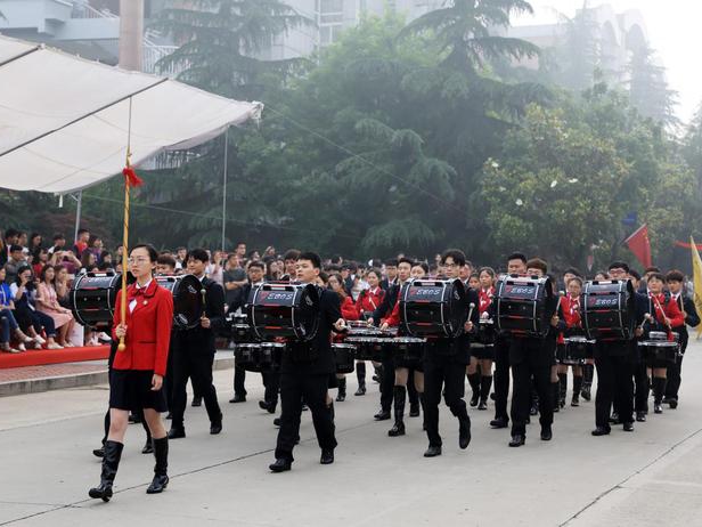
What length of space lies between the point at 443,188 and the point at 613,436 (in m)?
28.1

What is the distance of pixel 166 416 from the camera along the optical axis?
42.0 ft

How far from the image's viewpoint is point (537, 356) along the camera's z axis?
1112 cm

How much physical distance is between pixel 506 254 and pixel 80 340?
25.5m

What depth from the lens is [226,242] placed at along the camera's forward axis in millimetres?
38988

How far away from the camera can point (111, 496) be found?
789 cm

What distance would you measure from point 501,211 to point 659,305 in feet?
79.3

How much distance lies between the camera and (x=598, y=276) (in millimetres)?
14439

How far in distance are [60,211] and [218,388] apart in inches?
770

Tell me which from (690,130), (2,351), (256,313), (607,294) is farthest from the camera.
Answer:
(690,130)

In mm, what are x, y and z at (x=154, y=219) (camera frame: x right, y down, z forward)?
(-7338, -1638, 40406)

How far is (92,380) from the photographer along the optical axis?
16.6 metres

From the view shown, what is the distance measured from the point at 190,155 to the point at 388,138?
7632mm

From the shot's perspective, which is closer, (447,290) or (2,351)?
(447,290)

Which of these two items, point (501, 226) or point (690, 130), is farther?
point (690, 130)

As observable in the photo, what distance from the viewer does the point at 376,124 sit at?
3922 cm

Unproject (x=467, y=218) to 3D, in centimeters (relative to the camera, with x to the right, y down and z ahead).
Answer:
(443, -171, 4104)

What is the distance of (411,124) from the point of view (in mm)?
42428

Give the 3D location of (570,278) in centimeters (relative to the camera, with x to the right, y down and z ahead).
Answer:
(289, 20, 1426)

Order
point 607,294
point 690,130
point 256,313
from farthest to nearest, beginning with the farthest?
point 690,130 → point 607,294 → point 256,313

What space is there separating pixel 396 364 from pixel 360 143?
1154 inches

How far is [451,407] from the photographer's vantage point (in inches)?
408

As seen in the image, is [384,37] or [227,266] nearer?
[227,266]
